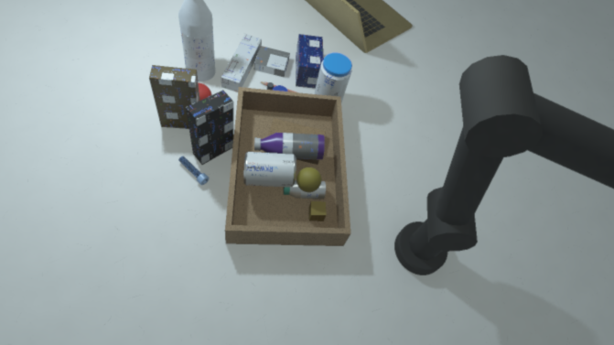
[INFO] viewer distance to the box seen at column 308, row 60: 44 in.
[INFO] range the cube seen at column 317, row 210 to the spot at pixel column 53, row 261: 21 in.
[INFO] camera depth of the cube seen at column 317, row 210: 37 in.
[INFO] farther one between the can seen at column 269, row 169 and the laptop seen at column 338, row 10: The laptop.
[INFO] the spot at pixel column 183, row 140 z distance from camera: 41 in.
